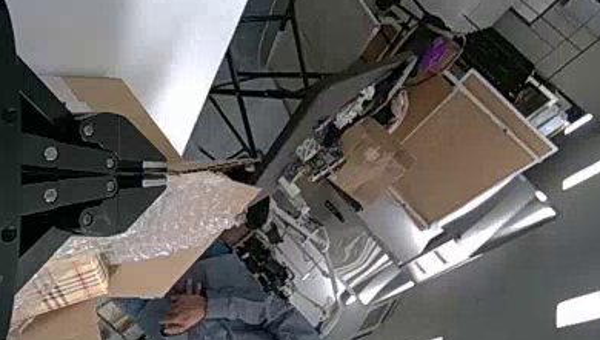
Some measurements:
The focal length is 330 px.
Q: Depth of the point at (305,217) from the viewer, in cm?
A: 358 centimetres
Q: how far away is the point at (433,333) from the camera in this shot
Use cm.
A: 363 centimetres
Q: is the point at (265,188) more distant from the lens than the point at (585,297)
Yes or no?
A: no
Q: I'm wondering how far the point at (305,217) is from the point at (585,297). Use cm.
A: 240 centimetres
